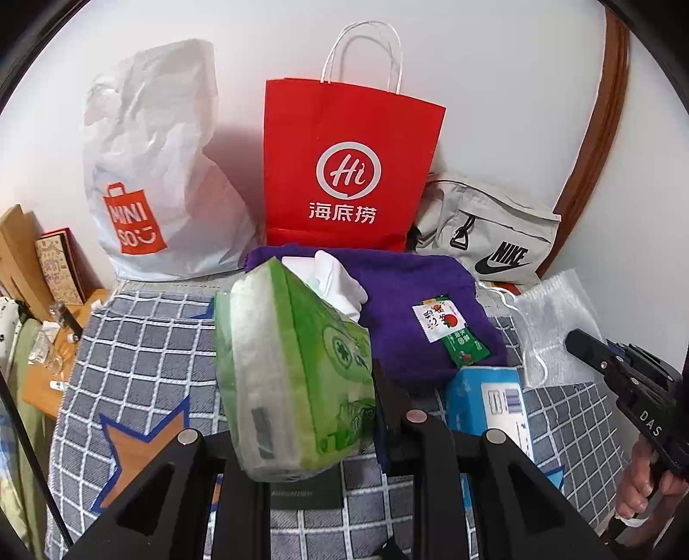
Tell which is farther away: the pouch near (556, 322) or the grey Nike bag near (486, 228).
grey Nike bag
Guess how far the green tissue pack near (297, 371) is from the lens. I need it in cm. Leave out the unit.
5.6
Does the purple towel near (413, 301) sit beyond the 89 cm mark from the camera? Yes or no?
No.
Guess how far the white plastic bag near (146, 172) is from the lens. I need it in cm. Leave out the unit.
19.9
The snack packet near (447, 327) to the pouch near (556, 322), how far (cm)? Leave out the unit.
20.8
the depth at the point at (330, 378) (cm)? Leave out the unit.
6.7
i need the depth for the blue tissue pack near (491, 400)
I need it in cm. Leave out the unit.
23.6
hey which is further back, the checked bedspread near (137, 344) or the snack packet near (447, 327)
snack packet
